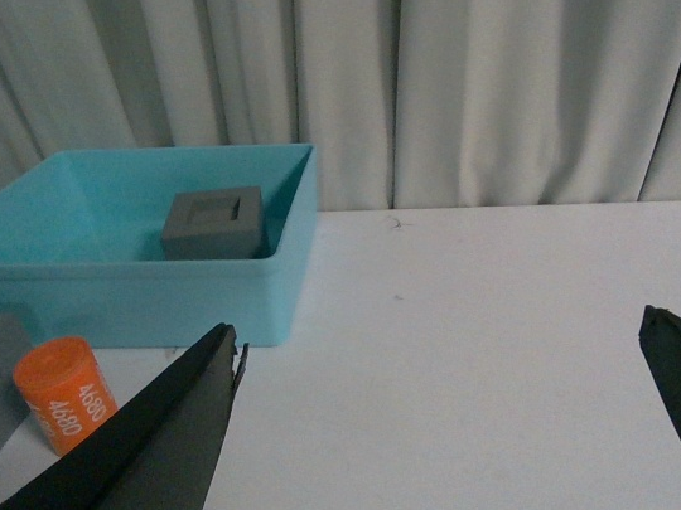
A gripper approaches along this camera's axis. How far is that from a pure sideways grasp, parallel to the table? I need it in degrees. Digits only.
36
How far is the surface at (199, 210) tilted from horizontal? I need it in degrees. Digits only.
6
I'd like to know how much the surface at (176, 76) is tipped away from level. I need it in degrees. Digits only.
84
